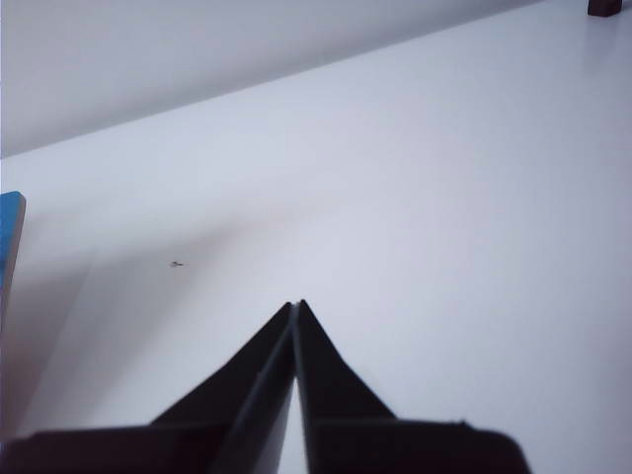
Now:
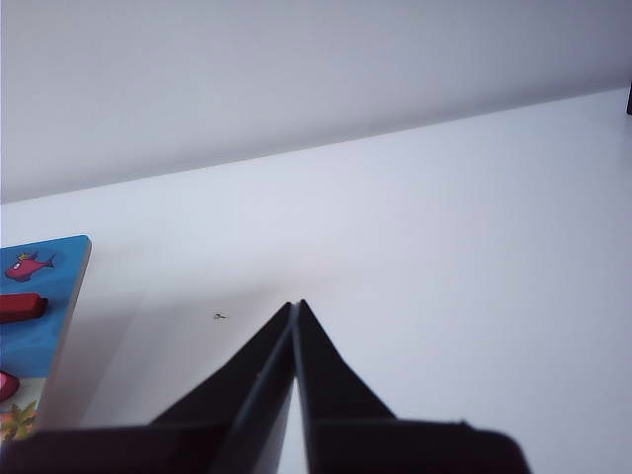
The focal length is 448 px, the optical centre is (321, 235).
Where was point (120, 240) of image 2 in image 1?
[63, 199]
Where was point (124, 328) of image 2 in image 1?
[73, 291]
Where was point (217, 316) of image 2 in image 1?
[174, 264]
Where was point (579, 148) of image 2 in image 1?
[548, 53]
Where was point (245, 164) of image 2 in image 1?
[194, 105]
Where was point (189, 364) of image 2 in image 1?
[146, 321]
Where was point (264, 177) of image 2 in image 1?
[216, 116]
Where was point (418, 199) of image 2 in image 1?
[383, 123]
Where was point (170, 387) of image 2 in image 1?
[127, 347]
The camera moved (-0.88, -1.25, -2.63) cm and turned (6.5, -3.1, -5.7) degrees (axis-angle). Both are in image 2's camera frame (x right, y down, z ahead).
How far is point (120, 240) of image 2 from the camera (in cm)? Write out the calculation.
Same point in image 1: (63, 199)
Lens distortion: small
With the camera's turn undone = (63, 199) rotated by (-6.5, 3.1, 5.7) degrees = (98, 227)
Shift in x = 98 - 120 = -22 px
Pixels from centre = 98 - 321 = -223 px
Depth = (focal length · move right - pixels from centre · move ahead) / shift = (448 · (-0.88) - (-223) · (-2.63)) / (-22) = (-394.24 - 586.49) / (-22) = -980.73 / (-22) = 44.6 cm
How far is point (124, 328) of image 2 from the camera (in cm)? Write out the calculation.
Same point in image 1: (73, 291)
Lens distortion: small
With the camera's turn undone = (73, 291) rotated by (-6.5, 3.1, 5.7) degrees = (93, 317)
Shift in x = 93 - 124 = -31 px
Pixels from centre = 93 - 321 = -228 px
Depth = (focal length · move right - pixels from centre · move ahead) / shift = (448 · (-0.88) - (-228) · (-2.63)) / (-31) = (-394.24 - 599.64) / (-31) = -993.88 / (-31) = 32.1 cm
